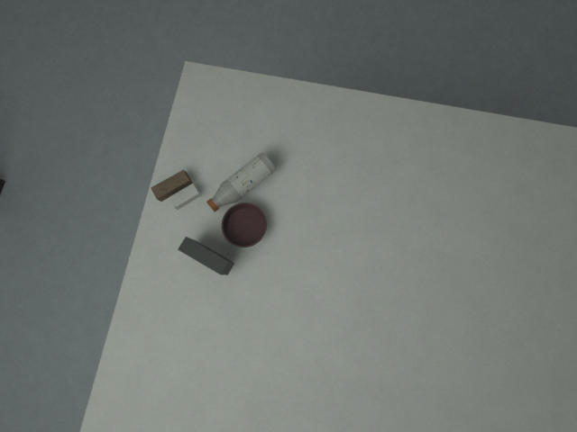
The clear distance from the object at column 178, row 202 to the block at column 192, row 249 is 3.4 inches.
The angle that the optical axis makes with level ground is 79 degrees.
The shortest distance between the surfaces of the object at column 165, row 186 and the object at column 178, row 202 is 0.3 inches.
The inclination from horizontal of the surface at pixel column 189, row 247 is 0 degrees.
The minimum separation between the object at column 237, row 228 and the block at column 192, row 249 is 1.3 inches.
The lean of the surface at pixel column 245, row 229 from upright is 90 degrees.
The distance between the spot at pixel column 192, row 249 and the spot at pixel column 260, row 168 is 8.9 inches.
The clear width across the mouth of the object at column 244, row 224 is 3.7 inches.
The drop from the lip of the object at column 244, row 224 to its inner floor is 0.9 inches.
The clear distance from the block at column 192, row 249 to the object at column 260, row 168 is 3.0 inches.
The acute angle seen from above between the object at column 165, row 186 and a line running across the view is 31 degrees.
